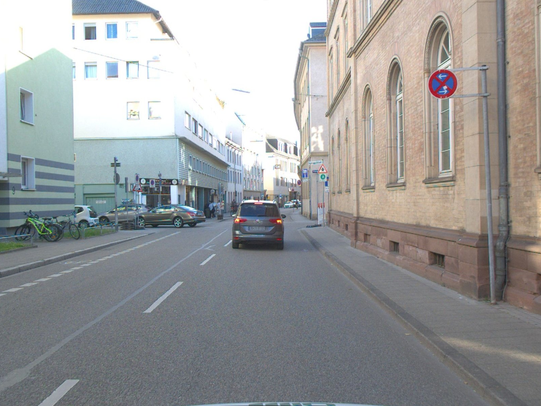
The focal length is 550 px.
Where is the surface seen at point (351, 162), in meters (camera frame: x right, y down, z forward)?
(3.16, -1.51, 21.44)

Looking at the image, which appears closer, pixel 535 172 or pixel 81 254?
pixel 535 172

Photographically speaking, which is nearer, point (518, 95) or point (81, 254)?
point (518, 95)

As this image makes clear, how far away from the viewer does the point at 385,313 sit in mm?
7773

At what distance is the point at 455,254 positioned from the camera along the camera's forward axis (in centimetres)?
924

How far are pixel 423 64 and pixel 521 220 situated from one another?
4.27 m

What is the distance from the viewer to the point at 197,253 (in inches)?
647

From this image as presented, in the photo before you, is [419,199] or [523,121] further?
[419,199]

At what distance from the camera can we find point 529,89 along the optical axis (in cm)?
745

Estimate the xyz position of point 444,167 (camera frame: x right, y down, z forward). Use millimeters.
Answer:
(3361, -642, 10592)

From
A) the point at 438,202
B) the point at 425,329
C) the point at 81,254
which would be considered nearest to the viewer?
the point at 425,329

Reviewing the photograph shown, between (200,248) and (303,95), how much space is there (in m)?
35.9

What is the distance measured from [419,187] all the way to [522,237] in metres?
3.73

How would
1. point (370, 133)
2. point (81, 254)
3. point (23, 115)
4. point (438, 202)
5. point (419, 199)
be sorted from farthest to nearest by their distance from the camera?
1. point (23, 115)
2. point (81, 254)
3. point (370, 133)
4. point (419, 199)
5. point (438, 202)

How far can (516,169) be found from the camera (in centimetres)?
788

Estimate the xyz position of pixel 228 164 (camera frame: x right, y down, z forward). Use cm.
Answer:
(-579, -504, 7506)

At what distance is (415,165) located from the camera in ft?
38.0

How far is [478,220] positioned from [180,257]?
360 inches

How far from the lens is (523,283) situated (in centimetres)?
762

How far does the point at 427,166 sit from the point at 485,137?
2690mm

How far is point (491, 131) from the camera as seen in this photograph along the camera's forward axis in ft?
26.0

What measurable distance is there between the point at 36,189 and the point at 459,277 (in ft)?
65.6

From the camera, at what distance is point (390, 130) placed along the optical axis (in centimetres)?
1351
